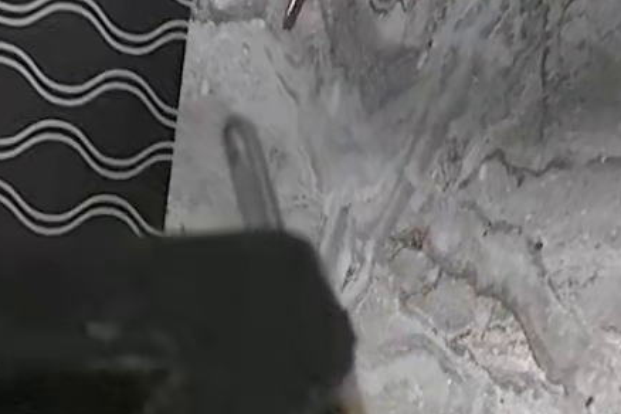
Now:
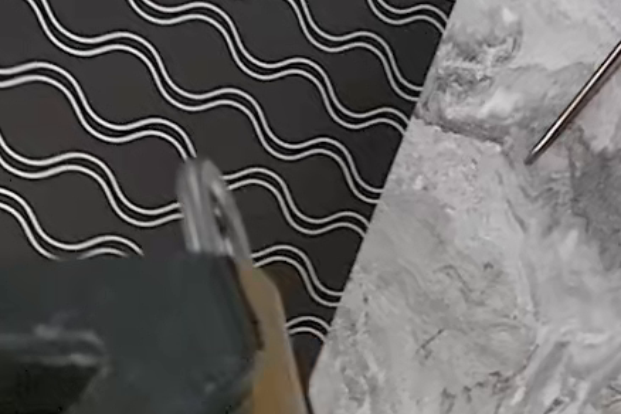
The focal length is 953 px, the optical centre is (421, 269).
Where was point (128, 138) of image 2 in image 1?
out of view
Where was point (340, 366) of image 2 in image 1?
hidden
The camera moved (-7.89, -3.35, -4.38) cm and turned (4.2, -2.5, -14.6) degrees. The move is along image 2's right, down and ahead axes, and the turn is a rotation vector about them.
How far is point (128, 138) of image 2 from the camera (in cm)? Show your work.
In image 1: out of view, so can't triangulate
Depth by eye ≈ 64.9 cm
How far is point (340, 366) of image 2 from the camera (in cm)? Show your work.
In image 1: hidden, so can't triangulate
Depth by eye ≈ 63.3 cm
